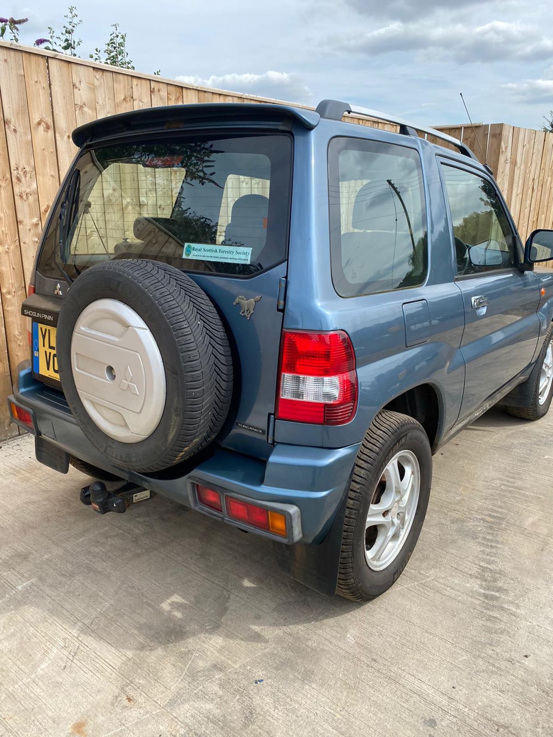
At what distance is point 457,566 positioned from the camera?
8.96ft

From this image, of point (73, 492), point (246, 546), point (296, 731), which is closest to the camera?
point (296, 731)

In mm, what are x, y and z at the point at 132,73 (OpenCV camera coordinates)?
(-1129, -2315, 4391)

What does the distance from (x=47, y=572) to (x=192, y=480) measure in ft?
3.58

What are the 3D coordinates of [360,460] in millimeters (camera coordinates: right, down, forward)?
(315, 346, 2102)

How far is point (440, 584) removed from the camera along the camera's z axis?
102 inches

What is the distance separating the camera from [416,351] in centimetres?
235

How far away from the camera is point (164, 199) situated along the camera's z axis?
2.34m

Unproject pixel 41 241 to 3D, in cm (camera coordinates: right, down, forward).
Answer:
(-116, -63, 277)

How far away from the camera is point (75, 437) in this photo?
245 centimetres

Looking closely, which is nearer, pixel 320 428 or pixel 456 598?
pixel 320 428

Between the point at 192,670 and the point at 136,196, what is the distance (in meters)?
1.94

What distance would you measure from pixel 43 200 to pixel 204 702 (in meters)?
3.49

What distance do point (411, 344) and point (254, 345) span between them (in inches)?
27.8

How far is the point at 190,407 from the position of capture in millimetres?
1871

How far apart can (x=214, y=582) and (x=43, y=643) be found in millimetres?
740

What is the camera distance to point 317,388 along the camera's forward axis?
1.90 m

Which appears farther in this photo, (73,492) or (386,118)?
(73,492)

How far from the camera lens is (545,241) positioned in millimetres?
3627

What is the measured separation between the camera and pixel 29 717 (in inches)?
74.2

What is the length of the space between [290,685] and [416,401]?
1.32 metres

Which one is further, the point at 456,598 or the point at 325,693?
the point at 456,598

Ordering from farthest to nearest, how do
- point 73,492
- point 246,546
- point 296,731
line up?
point 73,492 > point 246,546 > point 296,731
